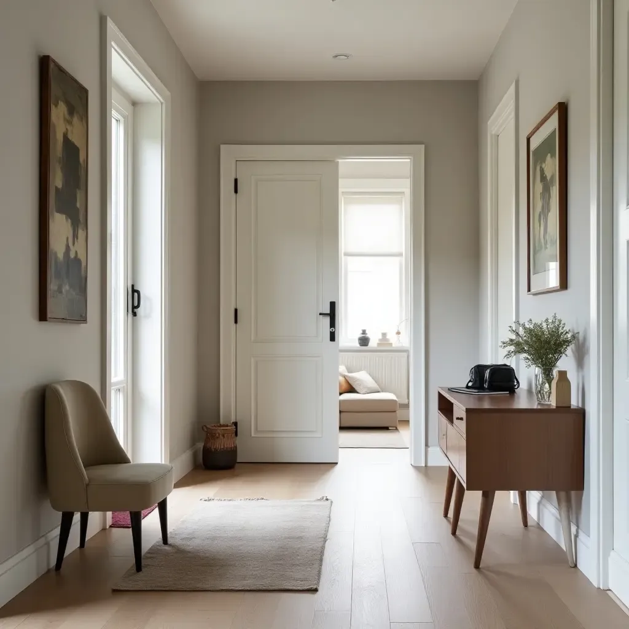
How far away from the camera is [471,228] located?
5.30 meters

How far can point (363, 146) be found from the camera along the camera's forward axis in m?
5.35

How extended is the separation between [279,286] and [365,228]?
3032mm

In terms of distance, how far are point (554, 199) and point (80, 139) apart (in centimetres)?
213

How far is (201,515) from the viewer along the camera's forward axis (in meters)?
3.76

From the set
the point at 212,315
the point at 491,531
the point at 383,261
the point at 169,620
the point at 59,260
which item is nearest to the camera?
the point at 169,620

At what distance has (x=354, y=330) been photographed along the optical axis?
8.22 metres

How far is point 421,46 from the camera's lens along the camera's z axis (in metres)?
4.73

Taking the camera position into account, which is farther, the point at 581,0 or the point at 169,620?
the point at 581,0

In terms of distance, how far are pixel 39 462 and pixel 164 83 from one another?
8.30ft

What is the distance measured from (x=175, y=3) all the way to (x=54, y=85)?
5.04 ft

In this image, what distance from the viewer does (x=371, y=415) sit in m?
7.18

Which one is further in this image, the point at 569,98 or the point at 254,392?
the point at 254,392

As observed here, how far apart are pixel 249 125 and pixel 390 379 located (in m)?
3.54

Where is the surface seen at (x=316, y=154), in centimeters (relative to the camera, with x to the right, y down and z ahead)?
(2, -118, 536)

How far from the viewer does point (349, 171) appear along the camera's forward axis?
7.96 metres

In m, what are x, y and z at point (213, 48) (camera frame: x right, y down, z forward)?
(-0.66, -1.75, 4.79)

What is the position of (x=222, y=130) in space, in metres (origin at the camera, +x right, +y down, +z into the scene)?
(-0.68, -1.36, 5.39)

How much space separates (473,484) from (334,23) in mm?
2879

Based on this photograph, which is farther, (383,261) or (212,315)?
(383,261)

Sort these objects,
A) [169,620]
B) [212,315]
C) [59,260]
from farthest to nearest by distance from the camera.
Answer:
[212,315]
[59,260]
[169,620]

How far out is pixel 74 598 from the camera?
2.60 m

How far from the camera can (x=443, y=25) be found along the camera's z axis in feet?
14.4
